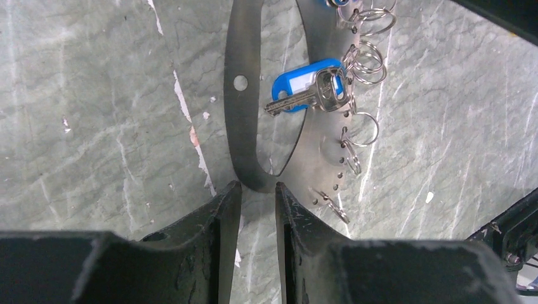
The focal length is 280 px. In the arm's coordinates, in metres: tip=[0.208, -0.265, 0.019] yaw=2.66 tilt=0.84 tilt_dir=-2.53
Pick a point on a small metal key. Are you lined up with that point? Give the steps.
Small metal key: pixel (320, 95)
Where the gripper would land if it went straight down: (251, 182)
Gap right in the picture ≈ 0.039 m
Gap up in the picture ≈ 0.050 m
Picture right, in the arm's axes = (cos(yaw), sin(yaw)) = (cos(2.66), sin(2.66)) = (-0.886, 0.463)
Picture up, in the arm's axes = (-sin(yaw), cos(yaw)) = (-0.463, -0.886)
Move = gap right × picture right + gap up × picture up = 0.039 × (-0.886, 0.463) + 0.050 × (-0.463, -0.886) = (-0.058, -0.026) m
Target = tip + move = (0.208, -0.265) + (-0.058, -0.026) = (0.150, -0.291) m
Distance to move = √((-0.058)² + (-0.026)²) = 0.064 m
Lined up (within 0.02 m)? 0.064 ≥ 0.02, so no
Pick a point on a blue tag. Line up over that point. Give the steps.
Blue tag: pixel (294, 82)
Where the gripper would land if it went straight down: (251, 182)
Gap right in the picture ≈ 0.022 m
Gap up in the picture ≈ 0.057 m
Picture right, in the arm's axes = (cos(yaw), sin(yaw)) = (cos(2.66), sin(2.66)) = (-0.886, 0.463)
Picture up, in the arm's axes = (-sin(yaw), cos(yaw)) = (-0.463, -0.886)
Move = gap right × picture right + gap up × picture up = 0.022 × (-0.886, 0.463) + 0.057 × (-0.463, -0.886) = (-0.046, -0.040) m
Target = tip + move = (0.208, -0.265) + (-0.046, -0.040) = (0.162, -0.305) m
Distance to move = √((-0.046)² + (-0.040)²) = 0.061 m
Lined up before the move (within 0.02 m)? 0.061 ≥ 0.02, so no
